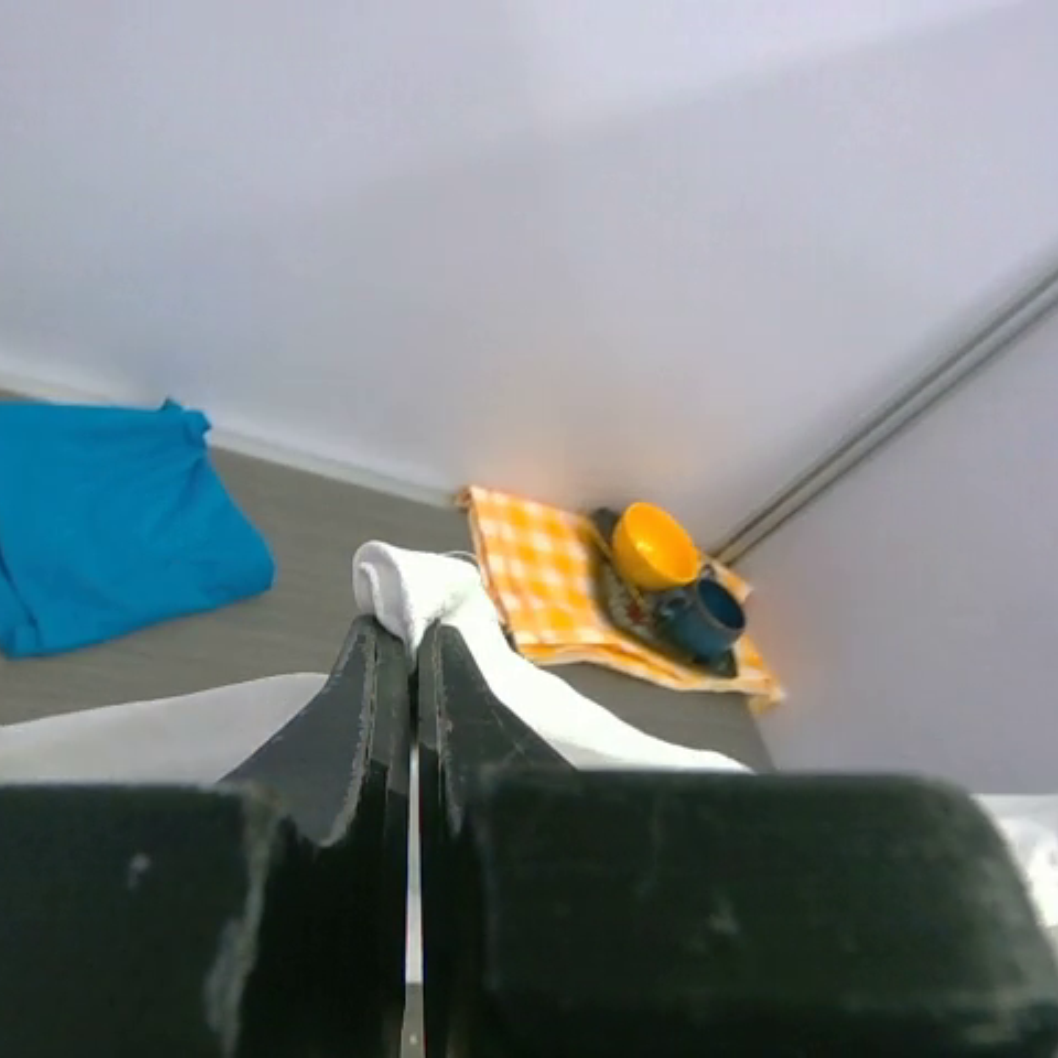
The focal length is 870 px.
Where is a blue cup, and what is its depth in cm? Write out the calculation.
Pixel: (699, 616)
Endpoints: (676, 588), (729, 647)
Size in pixels = sqrt((729 - 676)^2 + (647 - 588)^2) = 79 px
Physical size ≈ 8.9 cm
Depth = focal length * physical size / size in pixels = 870 * 8.9 / 79 = 98.0 cm
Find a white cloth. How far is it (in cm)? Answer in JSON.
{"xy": [411, 589], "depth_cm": 14.0}
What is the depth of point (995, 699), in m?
0.829
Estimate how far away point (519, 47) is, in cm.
62.1
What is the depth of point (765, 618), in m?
1.088
